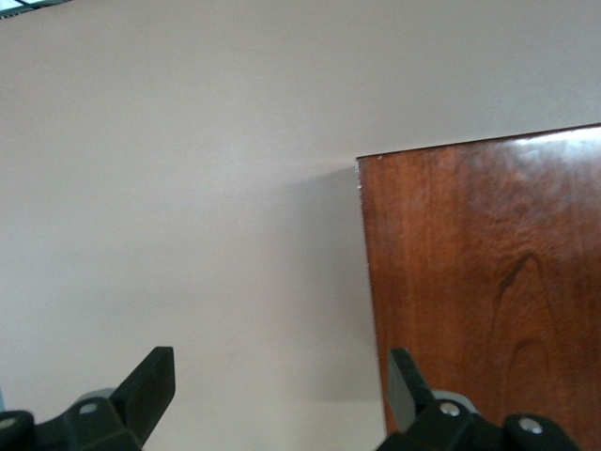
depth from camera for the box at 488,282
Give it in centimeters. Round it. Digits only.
37

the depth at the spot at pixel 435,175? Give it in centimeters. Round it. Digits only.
36

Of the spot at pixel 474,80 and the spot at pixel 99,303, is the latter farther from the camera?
Yes

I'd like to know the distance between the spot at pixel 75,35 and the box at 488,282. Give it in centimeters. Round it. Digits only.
76

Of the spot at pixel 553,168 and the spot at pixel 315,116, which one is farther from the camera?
spot at pixel 315,116

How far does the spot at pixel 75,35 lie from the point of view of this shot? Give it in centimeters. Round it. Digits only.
64

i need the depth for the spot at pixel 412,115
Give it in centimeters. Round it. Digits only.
55

